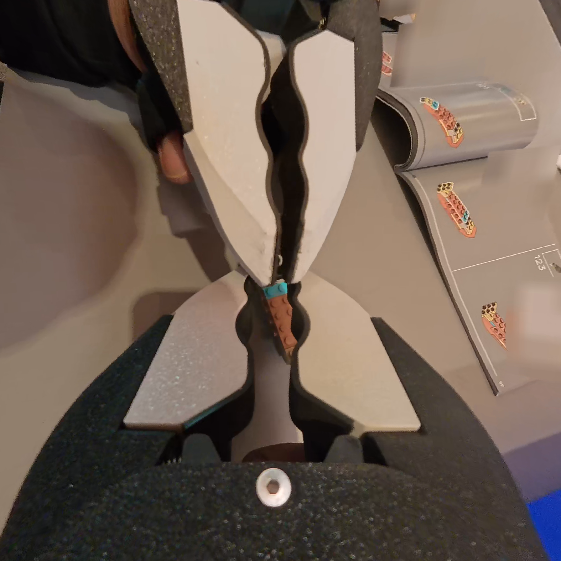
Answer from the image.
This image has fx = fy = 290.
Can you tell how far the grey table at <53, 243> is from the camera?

Approximately 18.0 cm.

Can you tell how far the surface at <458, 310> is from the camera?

Approximately 22.2 cm.

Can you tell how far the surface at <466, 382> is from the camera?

Approximately 20.8 cm.

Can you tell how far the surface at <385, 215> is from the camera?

Approximately 23.9 cm.

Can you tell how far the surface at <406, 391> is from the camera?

Approximately 7.1 cm.

